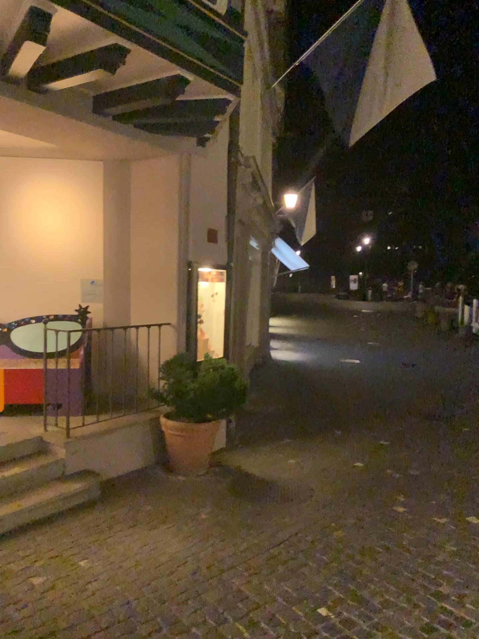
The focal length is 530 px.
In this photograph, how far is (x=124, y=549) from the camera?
329 cm

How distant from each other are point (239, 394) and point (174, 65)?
270cm

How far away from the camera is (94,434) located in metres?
4.48

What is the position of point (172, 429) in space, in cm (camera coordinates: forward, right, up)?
(463, -58, -102)

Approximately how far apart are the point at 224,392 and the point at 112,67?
2.66 metres

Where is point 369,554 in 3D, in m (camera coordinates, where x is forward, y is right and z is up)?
(3.35, 0.82, -1.52)

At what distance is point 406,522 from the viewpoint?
3.87 metres

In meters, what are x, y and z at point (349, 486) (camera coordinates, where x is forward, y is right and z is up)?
(4.52, 0.94, -1.48)

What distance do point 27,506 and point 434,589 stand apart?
2607 mm

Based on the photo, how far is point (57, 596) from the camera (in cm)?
276

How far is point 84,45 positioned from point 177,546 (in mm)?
3101

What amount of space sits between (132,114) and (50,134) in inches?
30.7

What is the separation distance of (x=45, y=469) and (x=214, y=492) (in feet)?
4.37

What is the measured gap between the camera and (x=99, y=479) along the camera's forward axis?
4281mm

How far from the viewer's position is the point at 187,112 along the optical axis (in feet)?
13.7

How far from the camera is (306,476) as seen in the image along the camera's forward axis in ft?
15.5

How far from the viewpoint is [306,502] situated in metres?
4.18

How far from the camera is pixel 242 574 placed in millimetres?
3055
